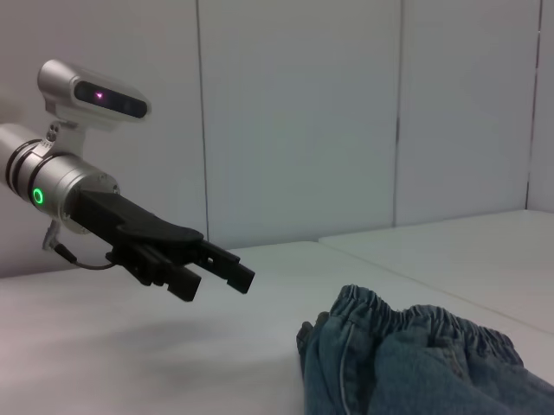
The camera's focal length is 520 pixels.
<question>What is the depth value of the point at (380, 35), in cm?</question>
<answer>95.0 cm.</answer>
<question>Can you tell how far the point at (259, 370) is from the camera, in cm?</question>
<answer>48.7 cm.</answer>
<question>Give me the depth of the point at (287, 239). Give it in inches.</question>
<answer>37.7 in.</answer>
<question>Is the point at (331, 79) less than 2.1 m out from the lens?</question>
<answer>Yes.</answer>
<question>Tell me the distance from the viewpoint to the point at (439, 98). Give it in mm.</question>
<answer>1030 mm.</answer>
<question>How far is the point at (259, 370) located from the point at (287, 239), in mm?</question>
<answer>481 mm.</answer>
